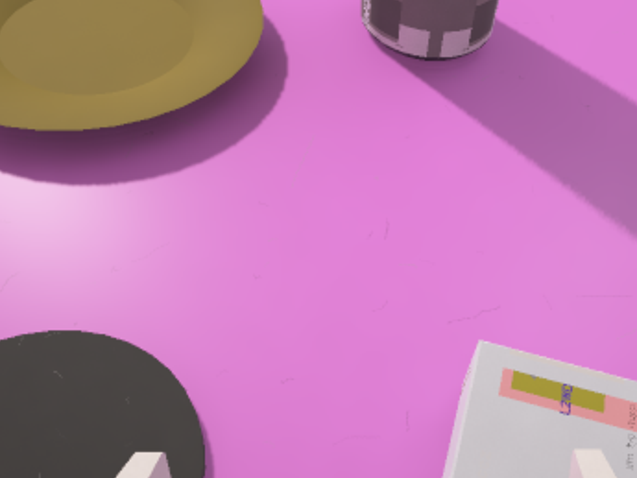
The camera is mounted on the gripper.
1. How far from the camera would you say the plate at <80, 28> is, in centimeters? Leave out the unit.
31.3
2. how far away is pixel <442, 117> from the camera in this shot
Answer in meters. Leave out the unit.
0.284
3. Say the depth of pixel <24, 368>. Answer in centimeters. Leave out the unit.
21.0
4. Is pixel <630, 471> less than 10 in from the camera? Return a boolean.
true
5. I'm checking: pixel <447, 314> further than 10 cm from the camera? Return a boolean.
true
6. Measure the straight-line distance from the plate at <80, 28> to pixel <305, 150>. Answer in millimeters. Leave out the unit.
121
